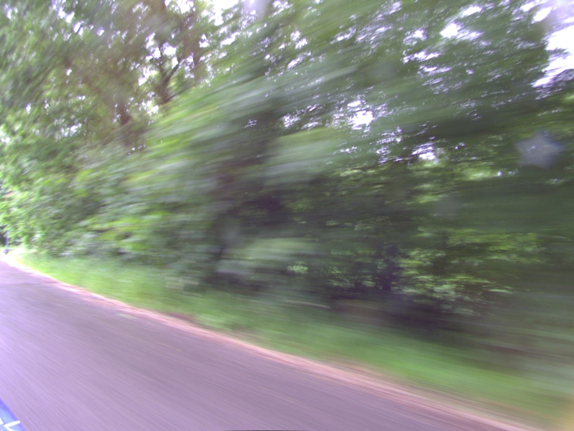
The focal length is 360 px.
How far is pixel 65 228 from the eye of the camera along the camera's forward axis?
14.4m

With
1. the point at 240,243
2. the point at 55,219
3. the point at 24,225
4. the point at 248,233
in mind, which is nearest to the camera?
the point at 248,233

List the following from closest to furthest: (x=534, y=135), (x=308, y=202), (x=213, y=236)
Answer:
1. (x=534, y=135)
2. (x=213, y=236)
3. (x=308, y=202)

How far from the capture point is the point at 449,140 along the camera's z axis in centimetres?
323

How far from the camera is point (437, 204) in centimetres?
916

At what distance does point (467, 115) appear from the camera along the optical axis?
2560mm

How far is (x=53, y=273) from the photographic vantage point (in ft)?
34.7

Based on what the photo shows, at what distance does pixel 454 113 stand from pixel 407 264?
2338mm

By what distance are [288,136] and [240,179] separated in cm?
87

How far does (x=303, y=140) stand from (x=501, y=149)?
2.35 m

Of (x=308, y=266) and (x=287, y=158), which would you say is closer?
(x=287, y=158)

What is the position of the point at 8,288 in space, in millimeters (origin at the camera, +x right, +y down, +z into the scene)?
(-6935, 1774, 8529)

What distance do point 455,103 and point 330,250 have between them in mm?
1849

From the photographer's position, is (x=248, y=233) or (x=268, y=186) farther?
(x=248, y=233)

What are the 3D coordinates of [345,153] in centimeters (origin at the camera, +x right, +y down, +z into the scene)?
(56, -58, 348)

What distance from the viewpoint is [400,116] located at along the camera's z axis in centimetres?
314

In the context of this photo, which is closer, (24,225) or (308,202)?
(308,202)

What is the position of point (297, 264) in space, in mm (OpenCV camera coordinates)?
(194, 924, 6965)

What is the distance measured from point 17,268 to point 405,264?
14.5 metres

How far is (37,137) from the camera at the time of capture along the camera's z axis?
1334 centimetres

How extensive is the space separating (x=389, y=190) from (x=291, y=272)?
278 centimetres

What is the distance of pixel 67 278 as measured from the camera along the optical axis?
31.5 ft

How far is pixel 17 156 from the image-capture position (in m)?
11.0
